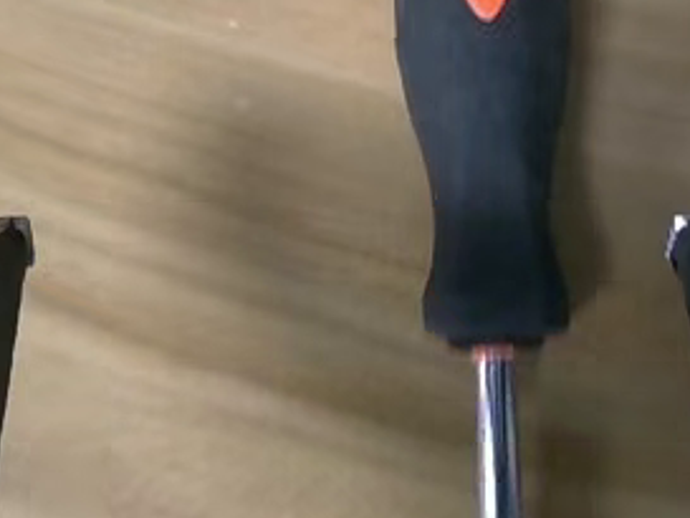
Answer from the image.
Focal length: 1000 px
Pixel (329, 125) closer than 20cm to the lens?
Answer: Yes
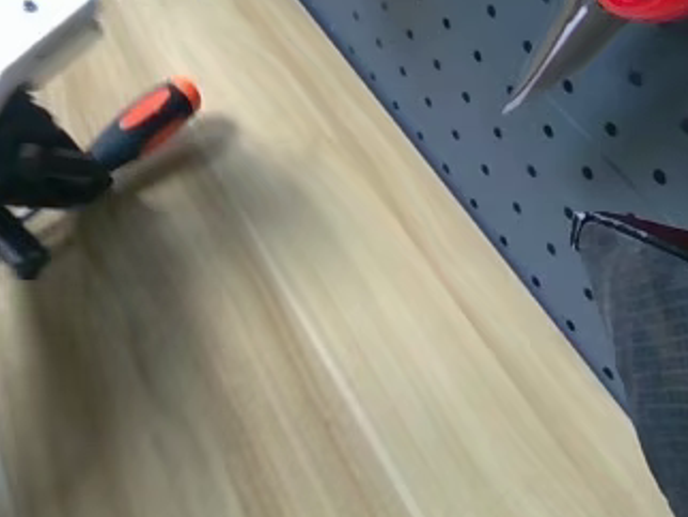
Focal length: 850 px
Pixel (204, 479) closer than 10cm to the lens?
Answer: No
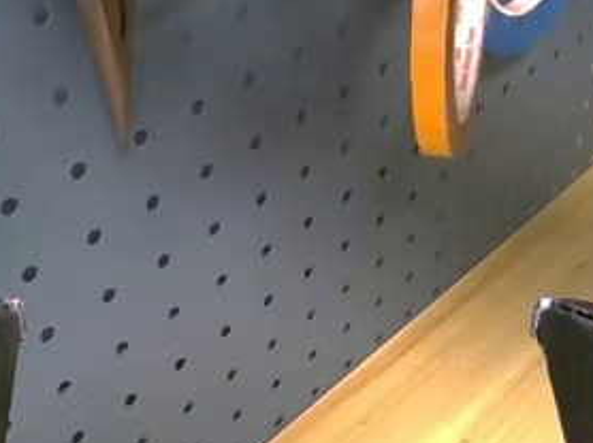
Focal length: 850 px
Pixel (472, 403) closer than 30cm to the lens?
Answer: No
